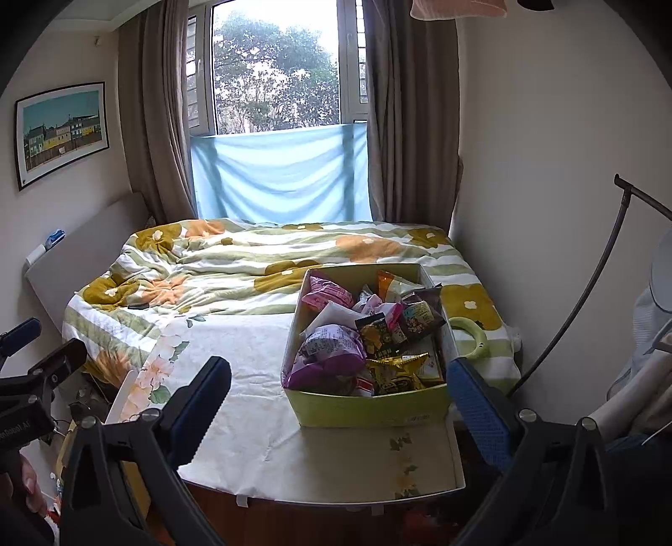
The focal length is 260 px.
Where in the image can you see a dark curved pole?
(585, 294)

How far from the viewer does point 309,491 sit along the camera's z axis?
11.49 inches

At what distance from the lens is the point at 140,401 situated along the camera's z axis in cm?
39.8

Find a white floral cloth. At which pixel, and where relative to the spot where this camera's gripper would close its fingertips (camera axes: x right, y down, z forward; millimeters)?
(252, 378), offset (-170, 147, 344)

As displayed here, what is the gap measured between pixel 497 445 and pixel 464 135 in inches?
62.24

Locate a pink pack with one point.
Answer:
[328, 294]

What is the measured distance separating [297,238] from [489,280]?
0.992m

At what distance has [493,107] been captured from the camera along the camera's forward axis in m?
0.808

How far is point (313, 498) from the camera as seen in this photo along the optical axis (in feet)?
0.926

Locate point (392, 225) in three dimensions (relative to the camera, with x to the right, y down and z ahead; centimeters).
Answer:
(33.0, -36.3, 148.7)

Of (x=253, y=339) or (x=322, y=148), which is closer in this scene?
(x=253, y=339)

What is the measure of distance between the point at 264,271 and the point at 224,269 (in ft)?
0.696

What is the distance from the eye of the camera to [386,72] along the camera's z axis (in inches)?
39.50

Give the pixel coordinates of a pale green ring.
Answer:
[471,336]

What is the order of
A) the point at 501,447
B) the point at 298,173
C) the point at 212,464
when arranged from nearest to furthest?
the point at 501,447 → the point at 212,464 → the point at 298,173

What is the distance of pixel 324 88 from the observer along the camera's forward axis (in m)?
1.276

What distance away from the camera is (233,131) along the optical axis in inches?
55.03

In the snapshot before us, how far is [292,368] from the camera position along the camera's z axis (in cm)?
36.4

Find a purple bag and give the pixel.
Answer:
[332,353]

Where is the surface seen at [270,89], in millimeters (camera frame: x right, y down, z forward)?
(-426, -1260, 1256)

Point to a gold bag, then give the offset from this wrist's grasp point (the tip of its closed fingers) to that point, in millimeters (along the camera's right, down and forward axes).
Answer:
(399, 370), offset (82, 74, 194)

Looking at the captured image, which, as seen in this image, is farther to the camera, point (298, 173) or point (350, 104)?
point (298, 173)

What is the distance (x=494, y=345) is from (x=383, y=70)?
4.576 feet
